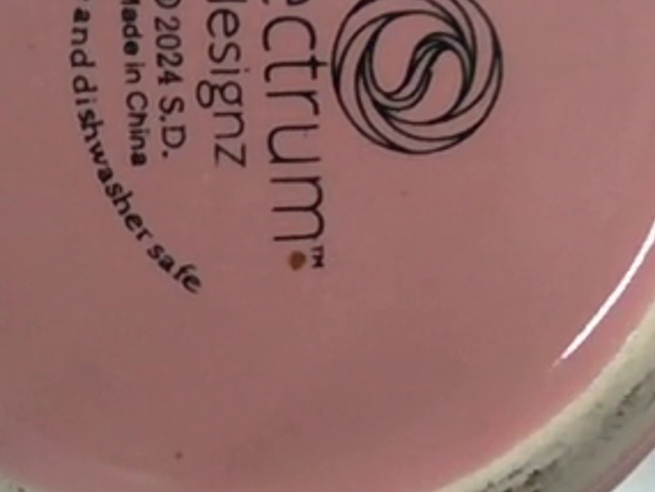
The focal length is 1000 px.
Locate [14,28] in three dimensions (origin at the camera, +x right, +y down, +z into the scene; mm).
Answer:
(-19, -13, 62)

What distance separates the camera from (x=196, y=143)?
0.063 meters

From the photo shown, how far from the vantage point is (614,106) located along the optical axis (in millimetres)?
68

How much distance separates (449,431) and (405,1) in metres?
0.028

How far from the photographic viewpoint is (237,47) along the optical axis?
63 mm

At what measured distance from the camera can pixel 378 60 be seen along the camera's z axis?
65 millimetres

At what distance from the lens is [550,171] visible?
6.8 centimetres

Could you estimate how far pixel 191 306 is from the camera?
0.064 meters

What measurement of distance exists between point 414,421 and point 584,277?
0.015 metres

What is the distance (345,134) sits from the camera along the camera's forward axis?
6.5cm

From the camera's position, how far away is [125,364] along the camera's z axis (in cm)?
6.4

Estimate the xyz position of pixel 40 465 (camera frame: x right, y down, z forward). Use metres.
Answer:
(-0.019, 0.014, 0.063)

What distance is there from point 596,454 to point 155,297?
31 millimetres

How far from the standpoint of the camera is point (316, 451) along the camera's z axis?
6.5cm

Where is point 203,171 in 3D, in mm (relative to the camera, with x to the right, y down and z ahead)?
(-8, -5, 64)

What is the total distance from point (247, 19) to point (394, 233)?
0.017 meters

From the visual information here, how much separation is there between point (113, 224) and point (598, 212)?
3.2 cm
